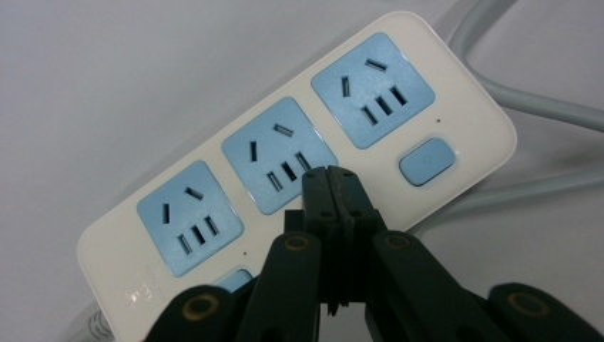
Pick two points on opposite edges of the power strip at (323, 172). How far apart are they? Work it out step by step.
True size ≈ 16.5 cm
Edge pixels: (108, 321), (467, 73)
Size in the image = √((467 - 108)² + (321 - 73)²) = 436 px
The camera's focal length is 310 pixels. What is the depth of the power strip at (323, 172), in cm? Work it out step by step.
Distance = focal length · true size / size in the image = 310 · 16.5 / 436 = 11.7 cm
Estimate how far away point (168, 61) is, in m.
0.164
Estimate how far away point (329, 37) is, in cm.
15.3
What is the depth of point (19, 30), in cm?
18.1
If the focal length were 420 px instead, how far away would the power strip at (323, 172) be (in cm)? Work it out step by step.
Distance = focal length · true size / size in the image = 420 · 16.5 / 436 = 15.9 cm
